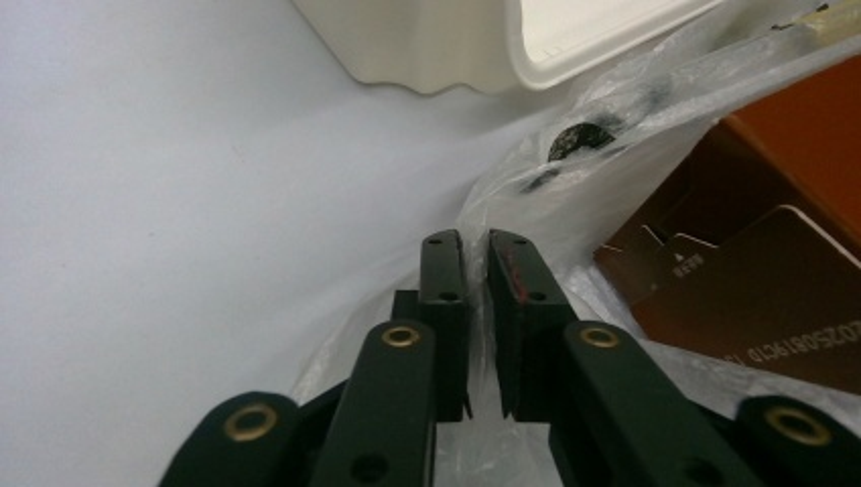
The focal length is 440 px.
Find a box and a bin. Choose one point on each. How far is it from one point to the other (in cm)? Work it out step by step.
Box: pixel (750, 274), depth: about 7.8 cm
Bin: pixel (437, 51), depth: about 12.4 cm
Offset across the image: about 8.1 cm
Depth offset = 12.4 - 7.8 = 4.6 cm
Straight-line distance = sqrt(offset across the image^2 + depth offset^2) = sqrt(8.1^2 + 4.6^2) = 9.3 cm
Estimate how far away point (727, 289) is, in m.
0.07
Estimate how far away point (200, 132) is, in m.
0.13
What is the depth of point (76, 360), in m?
0.10
